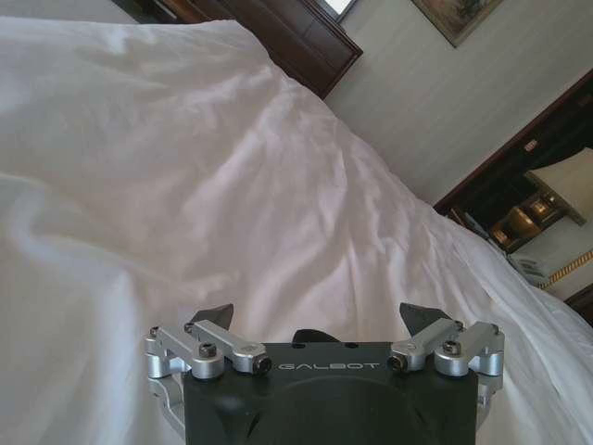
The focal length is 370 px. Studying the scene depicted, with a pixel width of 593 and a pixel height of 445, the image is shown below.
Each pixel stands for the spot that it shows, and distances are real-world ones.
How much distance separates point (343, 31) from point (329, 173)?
225.1cm

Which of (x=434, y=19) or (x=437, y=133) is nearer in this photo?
(x=434, y=19)

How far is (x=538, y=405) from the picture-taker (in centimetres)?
61.3

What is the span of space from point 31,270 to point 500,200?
3.67m

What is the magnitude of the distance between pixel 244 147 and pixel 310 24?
2.33 metres

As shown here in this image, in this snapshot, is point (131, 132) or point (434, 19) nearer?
point (131, 132)

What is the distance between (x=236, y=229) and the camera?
15.02 inches

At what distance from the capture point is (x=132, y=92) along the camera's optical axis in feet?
1.30

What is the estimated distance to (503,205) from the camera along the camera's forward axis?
10.748 feet

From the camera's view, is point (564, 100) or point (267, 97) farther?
point (564, 100)

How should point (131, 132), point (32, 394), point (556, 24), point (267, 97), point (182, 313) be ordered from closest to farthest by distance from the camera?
point (32, 394) < point (182, 313) < point (131, 132) < point (267, 97) < point (556, 24)

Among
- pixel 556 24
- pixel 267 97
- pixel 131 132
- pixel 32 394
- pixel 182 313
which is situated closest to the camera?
pixel 32 394

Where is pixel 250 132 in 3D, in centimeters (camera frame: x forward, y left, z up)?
(59.6, 7.9, 15.6)

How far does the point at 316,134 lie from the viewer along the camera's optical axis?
87.6 centimetres

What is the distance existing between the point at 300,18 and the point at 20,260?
8.810ft

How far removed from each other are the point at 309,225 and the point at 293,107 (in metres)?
0.52

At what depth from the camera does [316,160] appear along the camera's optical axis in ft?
2.35

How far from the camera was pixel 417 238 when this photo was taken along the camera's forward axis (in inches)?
35.23

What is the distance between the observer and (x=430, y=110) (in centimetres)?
315.4

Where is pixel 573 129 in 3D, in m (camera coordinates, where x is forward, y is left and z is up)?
(2.949, -2.233, 0.801)

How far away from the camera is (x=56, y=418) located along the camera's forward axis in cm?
15.9

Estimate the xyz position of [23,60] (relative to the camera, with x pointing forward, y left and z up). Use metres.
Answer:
(0.294, 0.224, 0.136)

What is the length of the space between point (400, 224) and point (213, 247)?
24.04 inches
